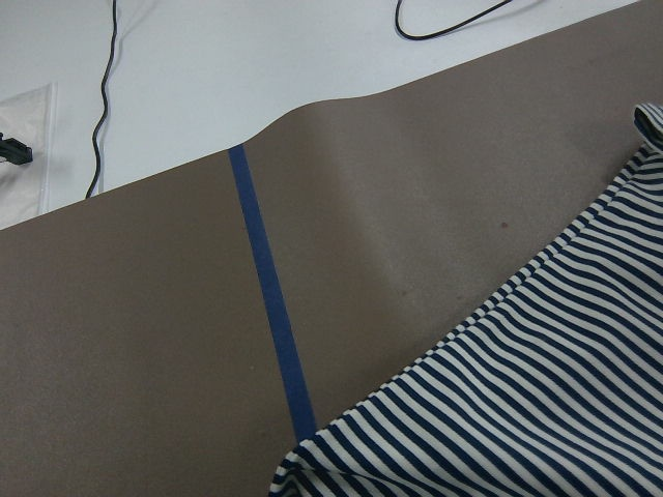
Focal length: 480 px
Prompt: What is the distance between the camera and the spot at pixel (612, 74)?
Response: The distance from the camera to the spot at pixel (612, 74) is 27.6 centimetres.

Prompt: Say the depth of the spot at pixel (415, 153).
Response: The range from the camera to the spot at pixel (415, 153) is 27.5 centimetres.

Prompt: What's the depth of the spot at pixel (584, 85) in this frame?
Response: In camera coordinates, the spot at pixel (584, 85) has a depth of 27.6 centimetres.

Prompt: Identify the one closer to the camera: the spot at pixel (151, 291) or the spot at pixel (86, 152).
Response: In the comparison between the spot at pixel (151, 291) and the spot at pixel (86, 152), the closer to the camera is the spot at pixel (151, 291).

